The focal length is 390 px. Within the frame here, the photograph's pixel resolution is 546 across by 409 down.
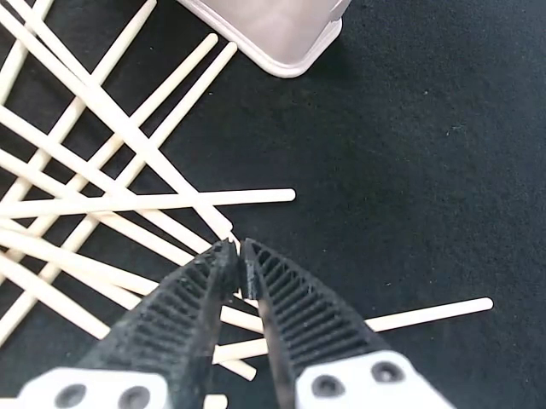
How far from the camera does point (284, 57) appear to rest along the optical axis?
0.681 ft

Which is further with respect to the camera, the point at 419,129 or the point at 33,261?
the point at 419,129

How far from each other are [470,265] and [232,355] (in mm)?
133

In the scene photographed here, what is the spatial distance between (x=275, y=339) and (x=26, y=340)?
10.3 centimetres

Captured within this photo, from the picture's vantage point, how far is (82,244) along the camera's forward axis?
0.517 feet

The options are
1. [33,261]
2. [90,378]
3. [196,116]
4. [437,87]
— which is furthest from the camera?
[437,87]

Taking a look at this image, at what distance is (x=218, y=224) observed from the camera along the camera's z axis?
0.170 metres

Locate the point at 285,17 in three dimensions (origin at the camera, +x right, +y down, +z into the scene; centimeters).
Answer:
(0.8, -8.6, 18.5)

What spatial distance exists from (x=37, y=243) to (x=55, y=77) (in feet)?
0.257

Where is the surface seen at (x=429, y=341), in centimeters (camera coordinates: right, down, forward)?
(7.6, 6.7, 18.4)

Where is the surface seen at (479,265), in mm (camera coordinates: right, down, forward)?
(112, 35, 206)

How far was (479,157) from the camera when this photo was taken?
232mm

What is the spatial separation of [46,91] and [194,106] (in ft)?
0.213

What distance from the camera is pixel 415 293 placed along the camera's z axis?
190 millimetres

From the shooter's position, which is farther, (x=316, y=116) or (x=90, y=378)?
(x=316, y=116)

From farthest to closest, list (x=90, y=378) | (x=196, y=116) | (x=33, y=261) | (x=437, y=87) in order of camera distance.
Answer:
1. (x=437, y=87)
2. (x=196, y=116)
3. (x=33, y=261)
4. (x=90, y=378)

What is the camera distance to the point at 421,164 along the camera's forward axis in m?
0.218

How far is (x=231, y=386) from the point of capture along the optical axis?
0.509 feet

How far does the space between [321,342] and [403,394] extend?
21 mm

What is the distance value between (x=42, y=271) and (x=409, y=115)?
20.2 cm

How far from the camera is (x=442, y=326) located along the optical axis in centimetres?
18.8

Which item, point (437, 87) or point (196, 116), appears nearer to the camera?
point (196, 116)

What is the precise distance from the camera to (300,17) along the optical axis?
7.18 inches
